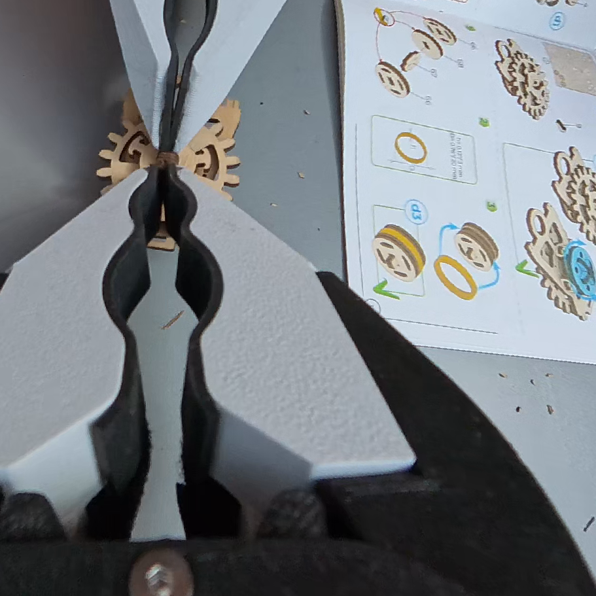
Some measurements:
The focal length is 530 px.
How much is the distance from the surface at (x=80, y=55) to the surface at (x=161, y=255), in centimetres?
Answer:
Roughly 8.0 cm.
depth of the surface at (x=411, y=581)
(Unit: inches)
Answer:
Roughly 2.3 in.
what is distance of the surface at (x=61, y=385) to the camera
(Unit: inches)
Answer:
Roughly 2.8 in.
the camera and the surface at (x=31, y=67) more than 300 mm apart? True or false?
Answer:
False.
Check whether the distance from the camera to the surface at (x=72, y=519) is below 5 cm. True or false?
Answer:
False.
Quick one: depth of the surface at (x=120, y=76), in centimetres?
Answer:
Roughly 17.3 cm.
